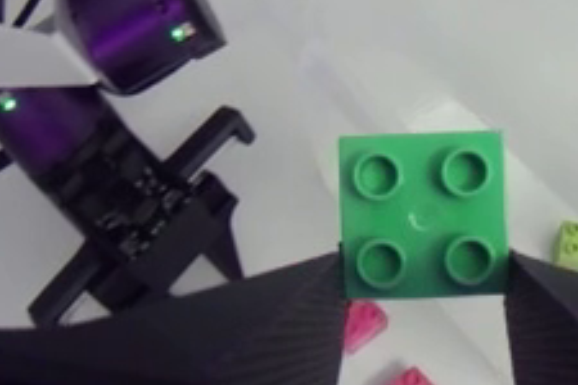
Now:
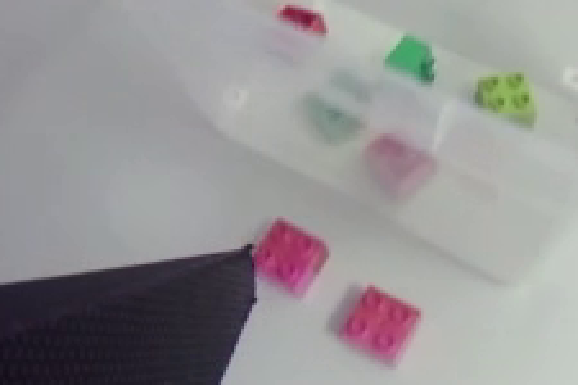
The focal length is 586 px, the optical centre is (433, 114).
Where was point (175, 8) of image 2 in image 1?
[345, 102]
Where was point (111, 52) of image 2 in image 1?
[251, 78]
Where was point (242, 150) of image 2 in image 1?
hidden
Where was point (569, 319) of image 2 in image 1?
out of view
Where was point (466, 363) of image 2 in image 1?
out of view
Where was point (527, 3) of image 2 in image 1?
out of view
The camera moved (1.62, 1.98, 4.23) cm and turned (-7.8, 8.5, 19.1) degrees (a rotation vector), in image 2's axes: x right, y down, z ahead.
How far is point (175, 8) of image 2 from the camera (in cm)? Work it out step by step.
Match in image 1: (345, 102)
Lens distortion: too large to triangulate
Depth by eye ≈ 20.1 cm
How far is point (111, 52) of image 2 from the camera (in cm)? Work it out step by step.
Match in image 1: (251, 78)
Lens distortion: too large to triangulate
Depth by eye ≈ 40.8 cm
